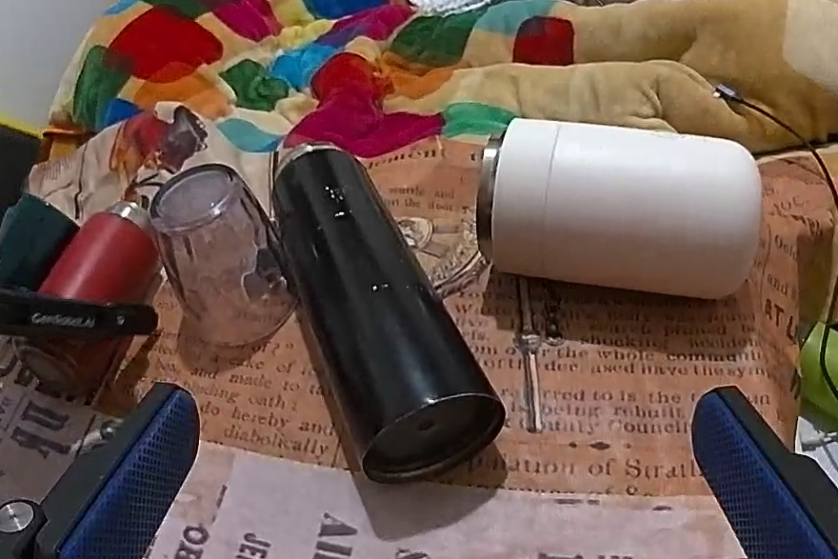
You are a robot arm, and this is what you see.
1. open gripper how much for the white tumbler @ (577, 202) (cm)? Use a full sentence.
The white tumbler @ (577, 202) measures 7.9 centimetres across.
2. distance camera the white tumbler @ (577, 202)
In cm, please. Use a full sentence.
The depth of the white tumbler @ (577, 202) is 27.2 centimetres.
